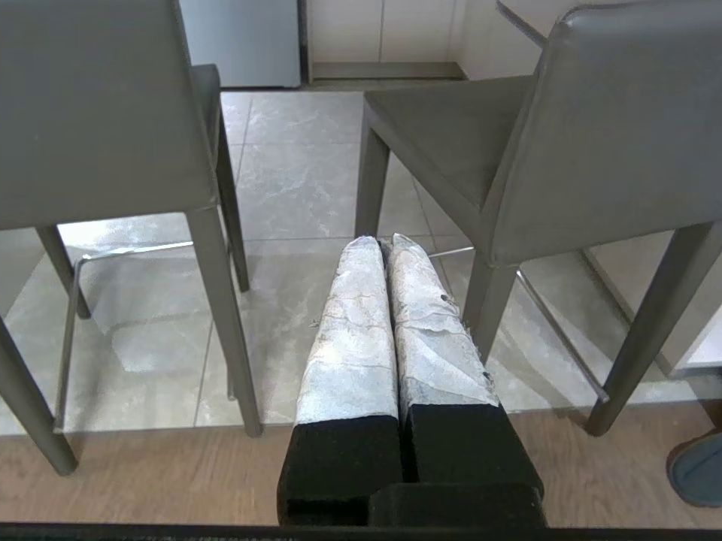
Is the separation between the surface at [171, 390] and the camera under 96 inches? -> yep
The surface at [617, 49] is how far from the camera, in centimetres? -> The surface at [617, 49] sits about 40.3 centimetres away.
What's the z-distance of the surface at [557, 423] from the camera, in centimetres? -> 98.9 centimetres, roughly.
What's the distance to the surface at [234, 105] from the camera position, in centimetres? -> It's 205.3 centimetres away.
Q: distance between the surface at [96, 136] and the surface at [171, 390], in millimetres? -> About 643 millimetres.
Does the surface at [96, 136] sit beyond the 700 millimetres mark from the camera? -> nope
